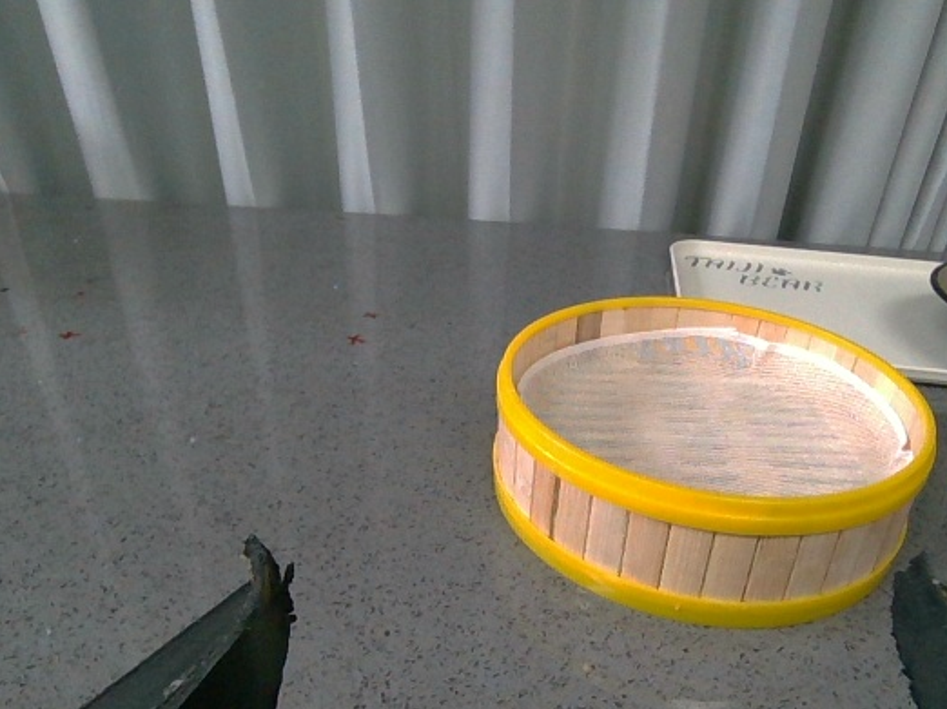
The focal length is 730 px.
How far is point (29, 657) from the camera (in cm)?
28.2
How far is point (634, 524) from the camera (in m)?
0.297
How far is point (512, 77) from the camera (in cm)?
72.5
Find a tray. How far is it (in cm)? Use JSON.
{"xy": [877, 301], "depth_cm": 67.5}
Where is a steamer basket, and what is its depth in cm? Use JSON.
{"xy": [699, 555], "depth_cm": 29.5}
